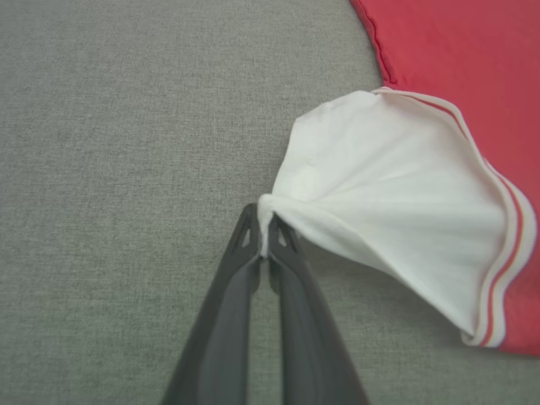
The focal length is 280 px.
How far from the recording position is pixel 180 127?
0.510 feet

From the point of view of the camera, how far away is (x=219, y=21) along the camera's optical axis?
206 millimetres

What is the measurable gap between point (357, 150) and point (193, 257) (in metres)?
0.100

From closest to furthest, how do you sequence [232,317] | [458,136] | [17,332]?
1. [232,317]
2. [17,332]
3. [458,136]

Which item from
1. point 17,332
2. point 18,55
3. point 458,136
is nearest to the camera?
point 17,332

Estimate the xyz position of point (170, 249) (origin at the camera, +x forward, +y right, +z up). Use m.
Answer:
(0.129, -0.048, -0.023)

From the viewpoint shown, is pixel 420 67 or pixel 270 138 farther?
pixel 420 67

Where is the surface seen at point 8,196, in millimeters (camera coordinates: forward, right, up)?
(128, -134, 3)

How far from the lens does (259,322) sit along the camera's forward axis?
12.1 cm

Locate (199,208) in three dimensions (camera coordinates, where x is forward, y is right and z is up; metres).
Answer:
(0.138, -0.036, -0.003)

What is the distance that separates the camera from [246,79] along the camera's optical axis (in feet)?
0.580

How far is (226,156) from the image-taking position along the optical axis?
151 millimetres

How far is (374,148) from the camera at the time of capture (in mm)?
148

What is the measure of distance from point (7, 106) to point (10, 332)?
0.438ft

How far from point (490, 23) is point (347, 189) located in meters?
0.237

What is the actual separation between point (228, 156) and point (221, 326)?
10.6 cm

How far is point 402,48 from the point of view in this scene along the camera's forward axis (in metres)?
0.202

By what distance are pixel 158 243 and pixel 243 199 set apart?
0.155 ft

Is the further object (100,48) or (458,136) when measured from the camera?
(100,48)

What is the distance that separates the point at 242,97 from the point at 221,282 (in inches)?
5.22

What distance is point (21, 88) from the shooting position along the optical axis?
0.159 meters

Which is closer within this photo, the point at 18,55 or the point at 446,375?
the point at 446,375

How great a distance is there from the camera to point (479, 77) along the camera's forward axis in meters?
0.200
